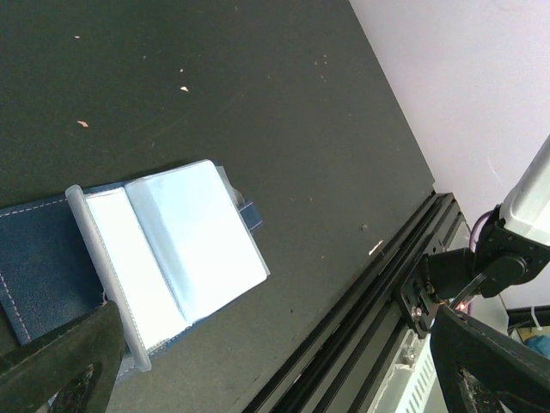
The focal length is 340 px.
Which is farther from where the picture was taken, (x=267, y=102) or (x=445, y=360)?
(x=267, y=102)

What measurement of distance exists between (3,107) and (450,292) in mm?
476

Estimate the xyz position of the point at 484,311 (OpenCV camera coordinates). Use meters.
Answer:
(0.383, 0.188, 0.613)

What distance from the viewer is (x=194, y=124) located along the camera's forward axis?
0.889 ft

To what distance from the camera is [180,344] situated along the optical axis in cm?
20.7

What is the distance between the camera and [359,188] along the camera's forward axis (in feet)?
1.42

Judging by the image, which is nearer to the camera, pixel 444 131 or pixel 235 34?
pixel 235 34

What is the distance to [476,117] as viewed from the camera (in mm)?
637

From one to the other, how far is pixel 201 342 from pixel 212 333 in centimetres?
1.0

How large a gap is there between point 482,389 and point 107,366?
0.09 meters

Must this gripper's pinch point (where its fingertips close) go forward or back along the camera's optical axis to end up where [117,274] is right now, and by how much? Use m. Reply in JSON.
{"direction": "forward", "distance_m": 0.076}

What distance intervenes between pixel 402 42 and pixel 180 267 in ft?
2.19

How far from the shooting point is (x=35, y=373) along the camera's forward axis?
0.06 m

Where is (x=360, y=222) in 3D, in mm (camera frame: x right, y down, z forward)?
(102, 16, 405)

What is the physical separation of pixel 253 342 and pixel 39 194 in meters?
0.17

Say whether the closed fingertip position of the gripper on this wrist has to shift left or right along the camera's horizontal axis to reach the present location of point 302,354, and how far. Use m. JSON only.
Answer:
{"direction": "right", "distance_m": 0.021}

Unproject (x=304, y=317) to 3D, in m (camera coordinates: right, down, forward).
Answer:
(0.025, 0.092, 0.289)

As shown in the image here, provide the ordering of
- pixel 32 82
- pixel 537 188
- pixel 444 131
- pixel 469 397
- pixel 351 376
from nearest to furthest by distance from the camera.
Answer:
1. pixel 469 397
2. pixel 32 82
3. pixel 351 376
4. pixel 537 188
5. pixel 444 131

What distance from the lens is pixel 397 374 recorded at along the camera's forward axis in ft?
1.16

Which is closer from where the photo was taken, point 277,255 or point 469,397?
point 469,397

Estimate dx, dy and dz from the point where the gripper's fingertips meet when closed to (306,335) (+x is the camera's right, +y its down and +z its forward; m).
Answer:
(0.025, 0.075, 0.192)

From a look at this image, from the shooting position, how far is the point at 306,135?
38.2 cm

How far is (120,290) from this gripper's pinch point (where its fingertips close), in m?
0.11

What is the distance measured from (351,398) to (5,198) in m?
0.29

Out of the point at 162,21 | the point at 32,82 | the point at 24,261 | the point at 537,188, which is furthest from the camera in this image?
the point at 537,188

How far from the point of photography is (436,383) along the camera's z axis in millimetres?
407

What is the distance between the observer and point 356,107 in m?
0.50
